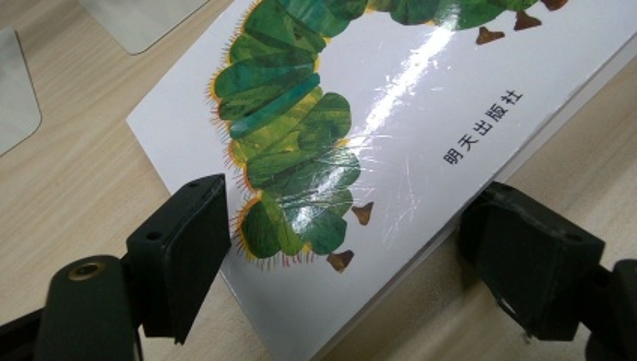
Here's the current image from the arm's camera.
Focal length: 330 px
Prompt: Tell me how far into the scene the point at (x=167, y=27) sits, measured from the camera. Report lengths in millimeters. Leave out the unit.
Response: 199

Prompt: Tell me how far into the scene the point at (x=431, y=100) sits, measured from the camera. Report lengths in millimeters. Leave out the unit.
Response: 88

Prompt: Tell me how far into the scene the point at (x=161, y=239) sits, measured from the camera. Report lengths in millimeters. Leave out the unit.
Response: 64

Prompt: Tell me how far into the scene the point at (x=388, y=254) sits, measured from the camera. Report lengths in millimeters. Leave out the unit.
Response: 81

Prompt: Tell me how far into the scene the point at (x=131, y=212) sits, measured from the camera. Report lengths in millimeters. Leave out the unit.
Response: 143

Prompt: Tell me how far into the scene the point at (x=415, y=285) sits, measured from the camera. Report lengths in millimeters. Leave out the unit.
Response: 104

